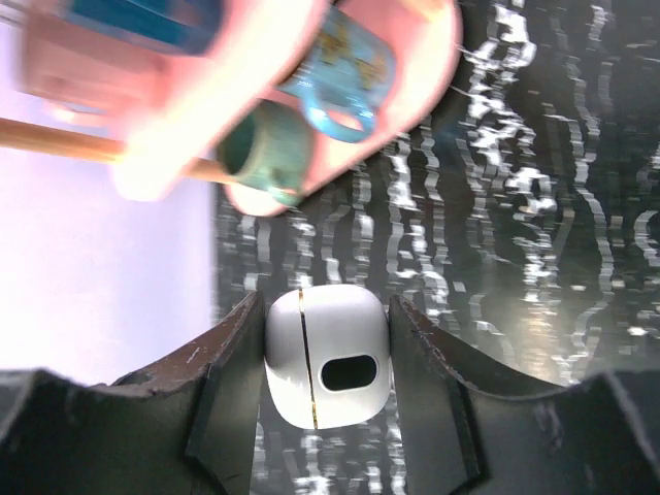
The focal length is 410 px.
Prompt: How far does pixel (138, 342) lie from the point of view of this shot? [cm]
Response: 65.2 cm

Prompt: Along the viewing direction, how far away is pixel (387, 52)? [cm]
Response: 39.5 cm

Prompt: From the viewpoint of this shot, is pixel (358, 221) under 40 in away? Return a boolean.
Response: True

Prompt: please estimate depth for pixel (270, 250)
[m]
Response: 0.599 m

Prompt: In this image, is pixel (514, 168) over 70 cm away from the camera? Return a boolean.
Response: False

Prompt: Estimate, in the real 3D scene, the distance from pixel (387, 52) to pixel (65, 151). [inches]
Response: 14.6 in

